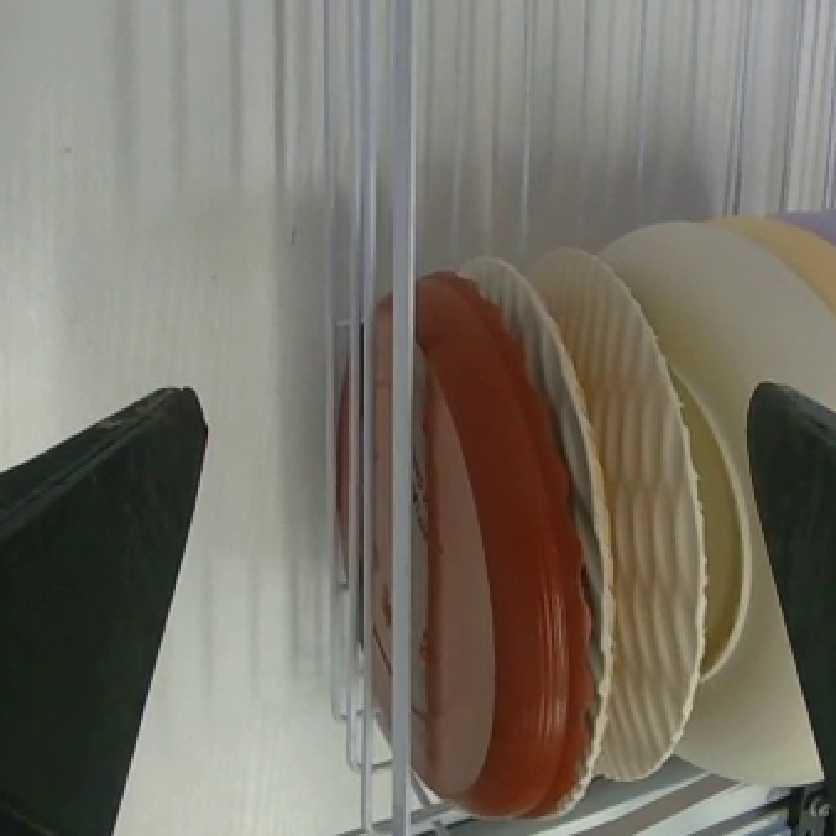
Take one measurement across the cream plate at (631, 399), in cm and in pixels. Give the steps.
Actual size ≈ 14.2 cm
Opposite edges: (597, 260), (666, 757)
Size in the image = √((666 − 597)² + (757 − 260)²) = 502 px
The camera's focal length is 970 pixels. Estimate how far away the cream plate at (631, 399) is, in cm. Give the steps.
Distance = focal length × actual size / size in the image = 970 × 14.2 / 502 = 27.4 cm
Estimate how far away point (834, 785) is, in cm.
11.0
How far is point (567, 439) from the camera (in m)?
0.247
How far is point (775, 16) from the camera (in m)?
0.470
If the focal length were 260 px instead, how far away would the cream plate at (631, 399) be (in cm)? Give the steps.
Distance = focal length × actual size / size in the image = 260 × 14.2 / 502 = 7.4 cm
